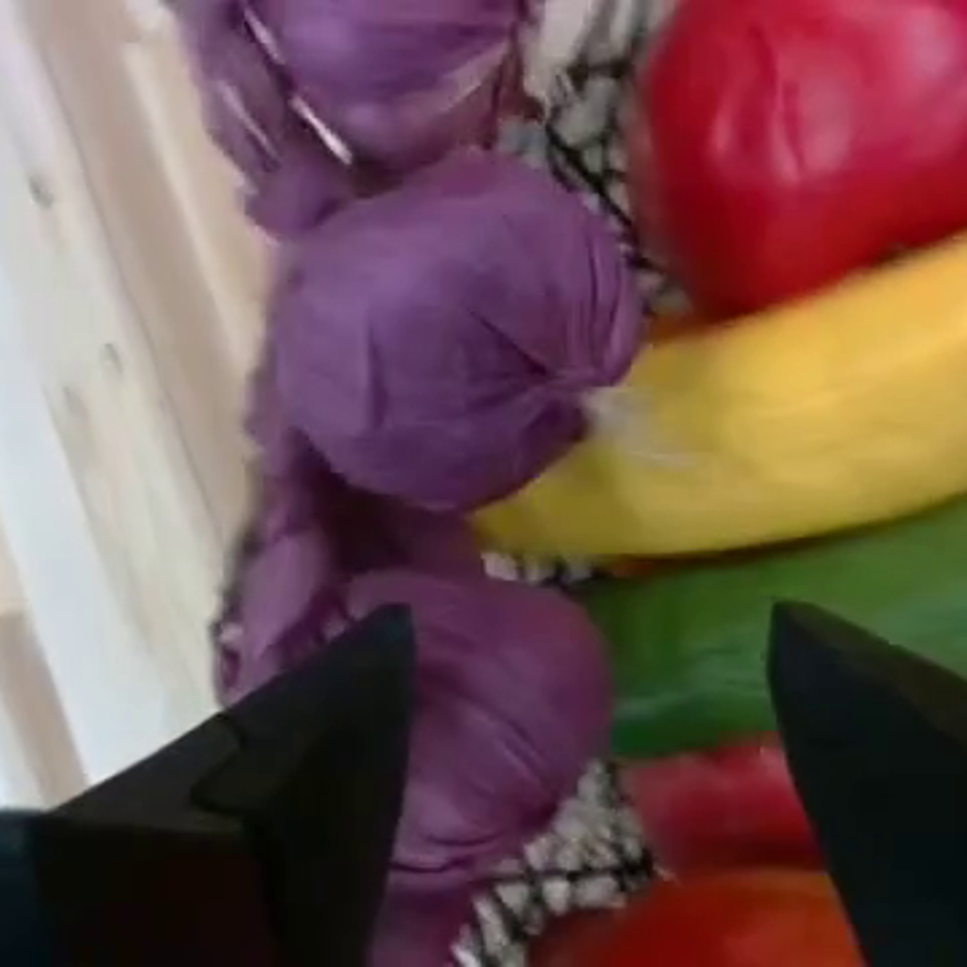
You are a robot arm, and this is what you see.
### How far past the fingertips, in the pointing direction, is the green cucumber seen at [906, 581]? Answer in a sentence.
The approach depth from the fingertips to the green cucumber seen at [906, 581] is about 3.3 centimetres.

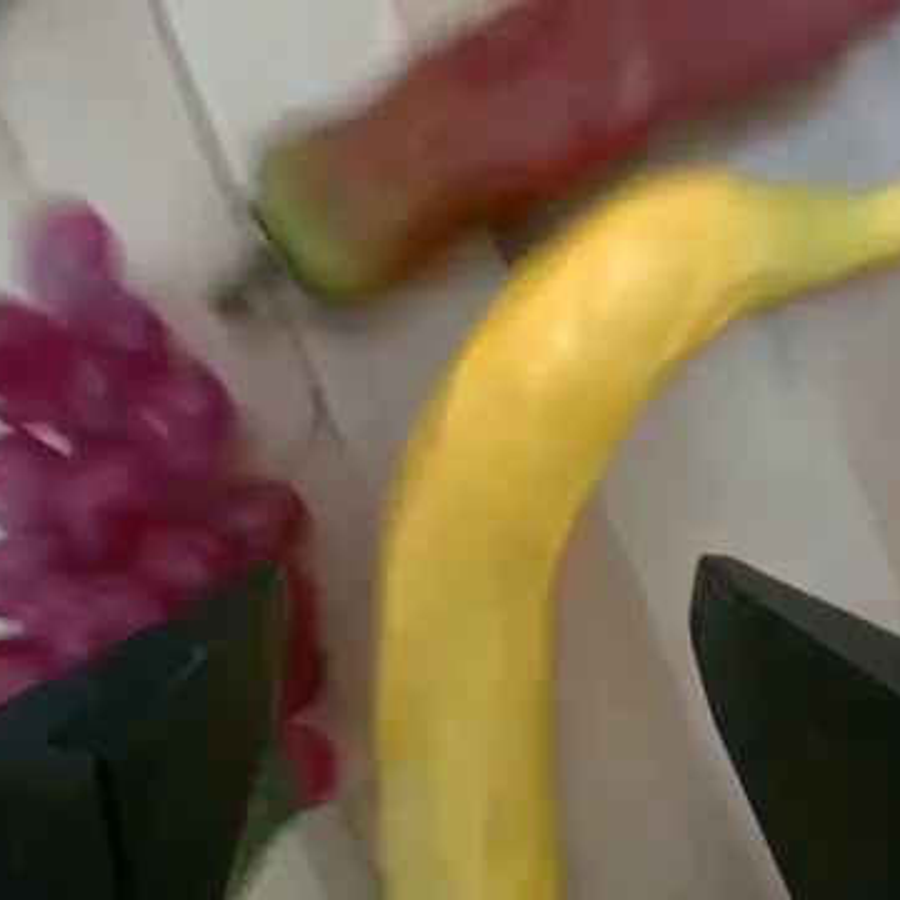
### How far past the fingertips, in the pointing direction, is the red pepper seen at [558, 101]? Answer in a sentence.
The approach depth from the fingertips to the red pepper seen at [558, 101] is about 4.4 centimetres.

